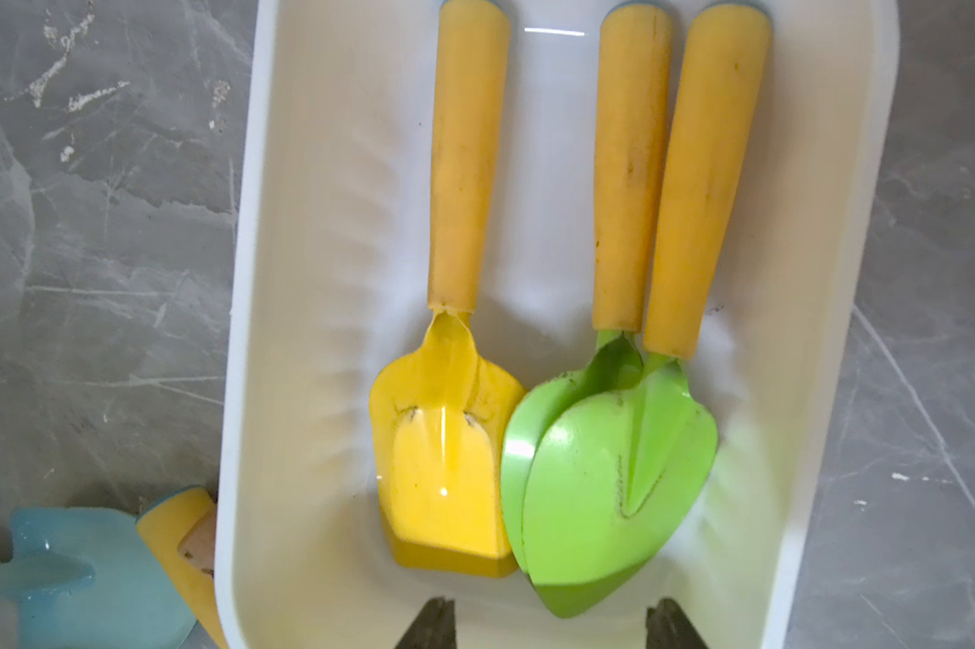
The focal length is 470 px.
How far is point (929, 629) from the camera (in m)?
0.189
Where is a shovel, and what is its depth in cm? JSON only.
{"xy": [622, 461], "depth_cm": 15.8}
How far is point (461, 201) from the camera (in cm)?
16.0
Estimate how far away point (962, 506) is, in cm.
18.4
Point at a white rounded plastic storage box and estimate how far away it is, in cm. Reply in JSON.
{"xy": [318, 599], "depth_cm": 16.8}
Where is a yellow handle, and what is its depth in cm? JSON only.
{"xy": [729, 38], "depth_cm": 14.0}
